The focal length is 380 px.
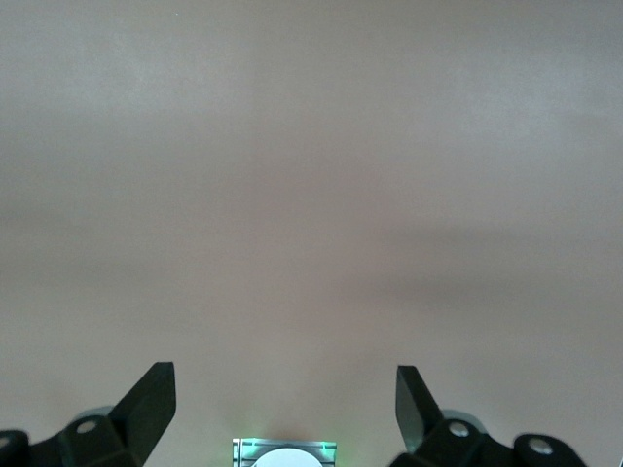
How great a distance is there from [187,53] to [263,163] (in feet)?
0.604

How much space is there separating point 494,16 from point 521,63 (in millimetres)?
78

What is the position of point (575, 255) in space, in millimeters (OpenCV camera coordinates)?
(439, 34, 626)

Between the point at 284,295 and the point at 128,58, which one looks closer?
the point at 128,58

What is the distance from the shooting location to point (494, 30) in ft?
1.733

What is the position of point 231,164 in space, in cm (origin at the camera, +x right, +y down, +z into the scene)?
(-12.5, -10.6, 57.0)

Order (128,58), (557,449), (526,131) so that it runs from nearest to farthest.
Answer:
(557,449) < (128,58) < (526,131)

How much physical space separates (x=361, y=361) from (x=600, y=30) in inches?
24.54

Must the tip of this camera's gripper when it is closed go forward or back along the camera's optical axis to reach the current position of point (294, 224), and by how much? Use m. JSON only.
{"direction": "forward", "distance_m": 0.434}

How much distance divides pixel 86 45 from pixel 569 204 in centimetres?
76.5

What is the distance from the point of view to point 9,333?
24.99 inches

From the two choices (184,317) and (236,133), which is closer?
(236,133)

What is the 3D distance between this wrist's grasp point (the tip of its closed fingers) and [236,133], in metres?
0.459

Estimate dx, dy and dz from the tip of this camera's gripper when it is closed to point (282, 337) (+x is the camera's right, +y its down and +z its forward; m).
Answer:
(-0.043, 0.117, 0.488)

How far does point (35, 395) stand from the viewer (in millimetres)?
671

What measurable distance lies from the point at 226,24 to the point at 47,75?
0.264 m

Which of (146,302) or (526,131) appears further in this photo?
(146,302)

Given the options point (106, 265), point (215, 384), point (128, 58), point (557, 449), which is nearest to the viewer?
point (557, 449)

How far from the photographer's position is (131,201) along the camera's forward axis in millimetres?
580

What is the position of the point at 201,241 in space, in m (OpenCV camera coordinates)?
(-0.180, 0.011, 0.600)

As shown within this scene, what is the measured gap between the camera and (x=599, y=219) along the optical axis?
24.03 inches

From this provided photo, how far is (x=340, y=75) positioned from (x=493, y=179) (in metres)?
0.286

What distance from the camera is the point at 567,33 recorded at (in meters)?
0.531

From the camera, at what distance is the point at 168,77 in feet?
1.751

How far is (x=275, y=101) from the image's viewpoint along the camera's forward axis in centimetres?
54.7

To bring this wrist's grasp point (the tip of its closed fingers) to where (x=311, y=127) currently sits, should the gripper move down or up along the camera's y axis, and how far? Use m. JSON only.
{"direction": "up", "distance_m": 0.219}

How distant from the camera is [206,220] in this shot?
59.2 cm
